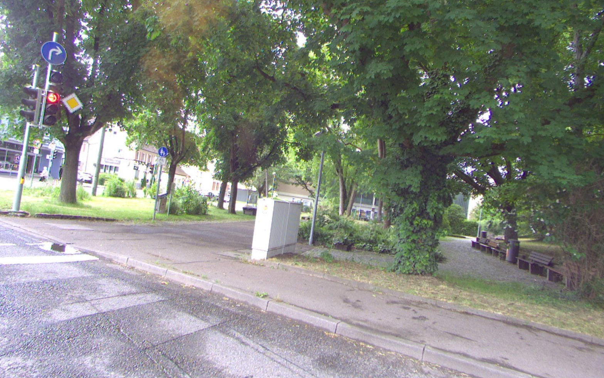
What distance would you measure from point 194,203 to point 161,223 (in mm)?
6699

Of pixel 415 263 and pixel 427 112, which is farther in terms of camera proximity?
pixel 415 263

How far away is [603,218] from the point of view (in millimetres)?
6891

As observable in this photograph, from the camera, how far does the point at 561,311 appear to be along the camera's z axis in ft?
23.5

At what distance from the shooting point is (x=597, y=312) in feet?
24.0

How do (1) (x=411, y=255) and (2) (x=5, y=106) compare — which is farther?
(2) (x=5, y=106)

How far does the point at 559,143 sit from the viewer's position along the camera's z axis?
7034 millimetres

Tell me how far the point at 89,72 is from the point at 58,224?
615cm

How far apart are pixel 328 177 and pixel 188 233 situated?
3448 cm

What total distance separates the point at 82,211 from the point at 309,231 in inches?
335

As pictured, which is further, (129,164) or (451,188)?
(129,164)

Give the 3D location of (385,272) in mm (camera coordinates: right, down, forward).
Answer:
(1929, 1853, 8830)

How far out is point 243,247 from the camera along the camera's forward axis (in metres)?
11.1

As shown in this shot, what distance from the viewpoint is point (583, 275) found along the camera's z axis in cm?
804

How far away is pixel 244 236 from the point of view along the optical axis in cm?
1424

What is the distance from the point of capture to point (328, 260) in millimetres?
9307

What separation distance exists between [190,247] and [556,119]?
8037 millimetres

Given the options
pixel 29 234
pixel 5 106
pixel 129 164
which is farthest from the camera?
pixel 129 164

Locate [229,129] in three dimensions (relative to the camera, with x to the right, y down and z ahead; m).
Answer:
(-4.02, -3.16, 21.12)

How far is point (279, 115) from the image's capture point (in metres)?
10.2

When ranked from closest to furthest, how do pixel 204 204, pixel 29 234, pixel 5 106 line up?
pixel 29 234
pixel 5 106
pixel 204 204

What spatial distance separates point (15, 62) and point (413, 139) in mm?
16342

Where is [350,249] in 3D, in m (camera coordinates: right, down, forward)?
(1.86, 2.25, 14.84)
